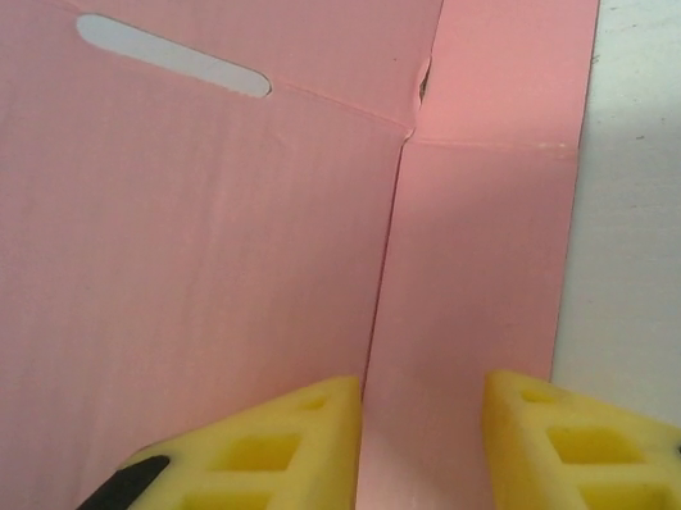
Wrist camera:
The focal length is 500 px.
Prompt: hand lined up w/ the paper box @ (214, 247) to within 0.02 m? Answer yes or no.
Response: no

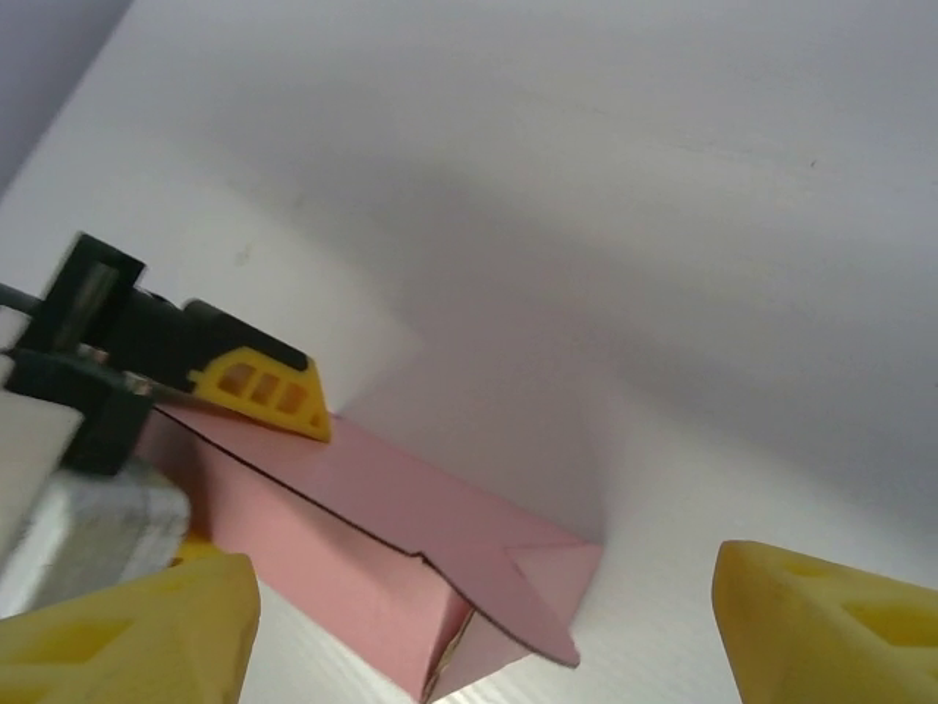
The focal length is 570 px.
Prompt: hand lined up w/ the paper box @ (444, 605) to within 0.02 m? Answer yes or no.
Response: no

